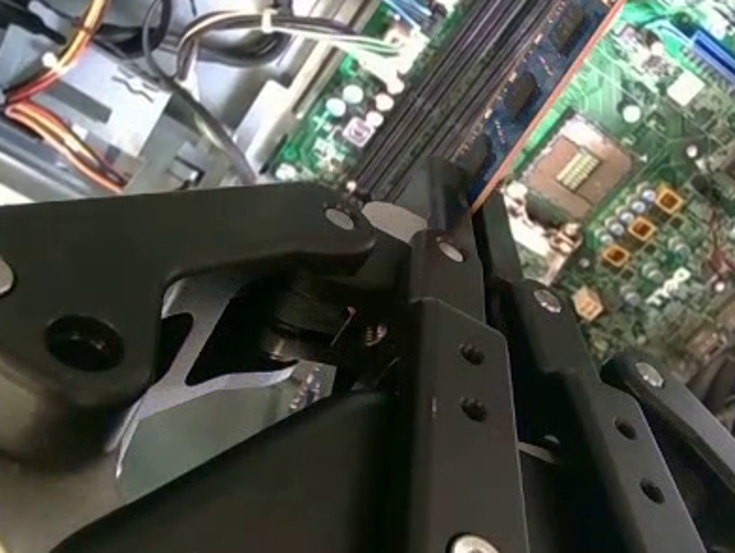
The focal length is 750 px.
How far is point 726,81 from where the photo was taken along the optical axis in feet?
1.029

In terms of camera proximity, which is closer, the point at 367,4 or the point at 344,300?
the point at 344,300

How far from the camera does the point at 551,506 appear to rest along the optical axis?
83mm

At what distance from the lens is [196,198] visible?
9.8cm

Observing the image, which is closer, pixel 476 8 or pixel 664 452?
pixel 664 452

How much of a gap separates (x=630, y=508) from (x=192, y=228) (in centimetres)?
5.9

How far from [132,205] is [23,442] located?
0.033m

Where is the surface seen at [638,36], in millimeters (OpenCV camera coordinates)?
(116, -103, 306)

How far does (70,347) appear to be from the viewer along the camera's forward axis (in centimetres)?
7.3

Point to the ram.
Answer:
[546,63]

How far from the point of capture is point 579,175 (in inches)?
13.49

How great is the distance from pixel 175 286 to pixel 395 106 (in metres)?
0.254

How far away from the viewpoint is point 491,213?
14.3 centimetres

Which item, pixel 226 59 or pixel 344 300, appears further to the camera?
pixel 226 59

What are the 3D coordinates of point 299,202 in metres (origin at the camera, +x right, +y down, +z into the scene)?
(-0.010, -0.011, 0.109)

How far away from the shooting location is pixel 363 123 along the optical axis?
324mm

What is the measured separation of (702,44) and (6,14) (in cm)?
27.4

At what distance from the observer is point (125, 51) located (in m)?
0.300
